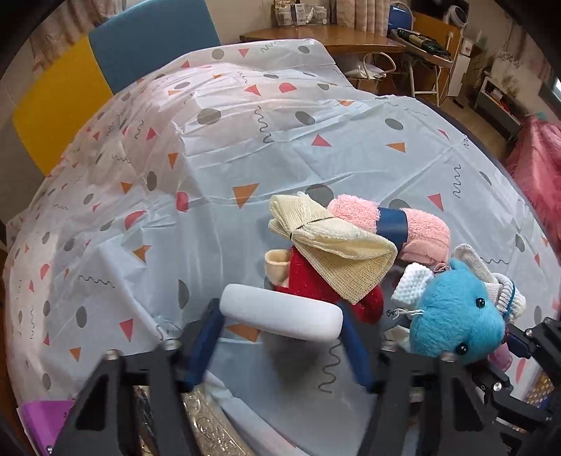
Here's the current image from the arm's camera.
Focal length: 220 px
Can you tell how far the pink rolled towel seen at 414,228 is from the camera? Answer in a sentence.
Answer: The distance from the camera to the pink rolled towel seen at 414,228 is 16.1 cm.
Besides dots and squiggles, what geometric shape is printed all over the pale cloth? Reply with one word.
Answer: Triangles
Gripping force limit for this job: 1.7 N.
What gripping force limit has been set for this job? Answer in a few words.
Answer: 1.7 N
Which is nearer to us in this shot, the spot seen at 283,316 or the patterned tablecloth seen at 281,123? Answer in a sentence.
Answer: Out of the spot seen at 283,316 and the patterned tablecloth seen at 281,123, closest to the camera is the spot seen at 283,316.
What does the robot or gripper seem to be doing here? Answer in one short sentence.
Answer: It seems to be picking up or sorting soft items on a bed or table.
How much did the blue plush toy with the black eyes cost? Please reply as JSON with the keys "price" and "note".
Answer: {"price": null, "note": "The photo can't show what the toy cost."}
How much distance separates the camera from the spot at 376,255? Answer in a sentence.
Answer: Relative to the camera, the spot at 376,255 sits at a depth of 12.7 cm.
